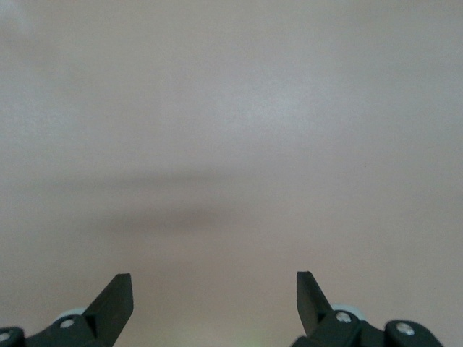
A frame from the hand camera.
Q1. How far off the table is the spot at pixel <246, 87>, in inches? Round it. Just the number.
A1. 0

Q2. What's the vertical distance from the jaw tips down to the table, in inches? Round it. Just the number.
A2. 19

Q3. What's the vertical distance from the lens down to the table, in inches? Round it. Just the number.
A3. 25

